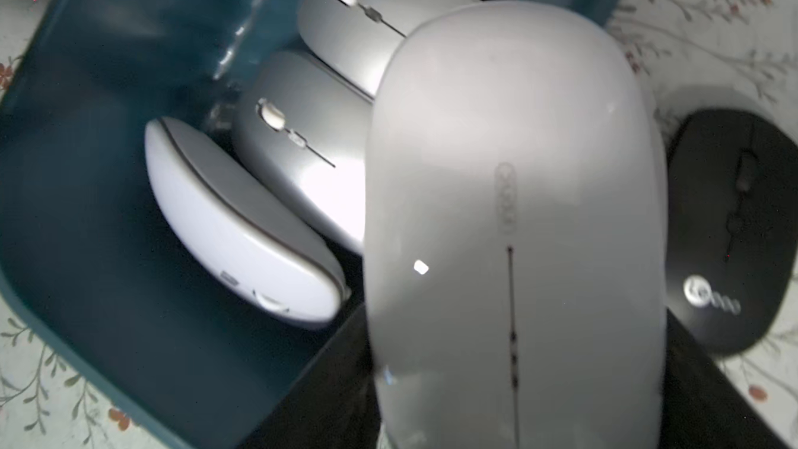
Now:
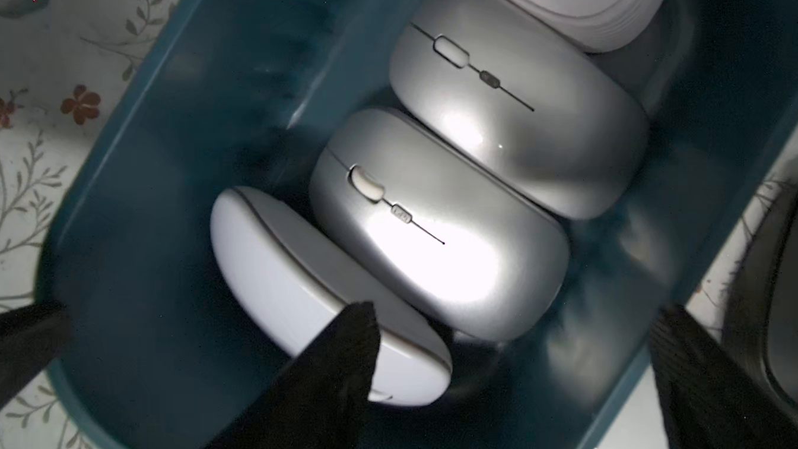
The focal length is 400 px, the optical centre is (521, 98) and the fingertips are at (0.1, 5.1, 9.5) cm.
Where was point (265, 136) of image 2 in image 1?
[200, 83]
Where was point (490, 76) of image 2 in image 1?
[373, 12]
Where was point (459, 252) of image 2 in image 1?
[348, 174]
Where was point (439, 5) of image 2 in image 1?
out of view
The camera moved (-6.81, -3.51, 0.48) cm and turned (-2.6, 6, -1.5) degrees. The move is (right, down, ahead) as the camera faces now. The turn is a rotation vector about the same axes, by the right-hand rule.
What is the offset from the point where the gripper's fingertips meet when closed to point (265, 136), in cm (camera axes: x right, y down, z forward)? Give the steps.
Same point in image 1: (200, 83)
Lens distortion: small
Corrected for the turn = (200, 83) rotated by (2.6, -6, 1.5) degrees = (124, 53)
Parallax in x = 124 - 265 = -141 px
Pixels from centre = 124 - 521 = -397 px
Depth = (focal length · move right - pixels from centre · move ahead) / parallax = (400 · (-6.81) - (-397) · 0.48) / (-141) = (-2724 - (-190.56)) / (-141) = -2533.44 / (-141) = 18.0 cm
Right of the camera = (x - centre x) · depth / focal length = (265 - 521) · 18.0 / 400 = -11.5 cm
Down from the camera = (y - centre y) · depth / focal length = (136 - 98) · 18.0 / 400 = 1.7 cm
From the fingertips = (right, down, depth) - fingertips = (-11.5, 1.7, 18.0) - (0.1, 5.1, 9.5) = (-11.6, -3.4, 8.5) cm
Is that point where the fingertips would close? no
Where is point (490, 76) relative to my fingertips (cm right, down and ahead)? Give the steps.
Same point in image 1: (373, 12)
Lens distortion: small
Corrected for the turn = (373, 12) rotated by (2.6, -6, 1.5) degrees = (324, -16)
Parallax in x = 324 - 490 = -166 px
Pixels from centre = 324 - 521 = -197 px
Depth = (focal length · move right - pixels from centre · move ahead) / parallax = (400 · (-6.81) - (-197) · 0.48) / (-166) = (-2724 - (-94.56)) / (-166) = -2629.44 / (-166) = 15.8 cm
Right of the camera = (x - centre x) · depth / focal length = (490 - 521) · 15.8 / 400 = -1.2 cm
Down from the camera = (y - centre y) · depth / focal length = (76 - 98) · 15.8 / 400 = -0.9 cm
From the fingertips = (right, down, depth) - fingertips = (-1.2, -0.9, 15.8) - (0.1, 5.1, 9.5) = (-1.3, -6.0, 6.3) cm
Is that point where the fingertips would close? no
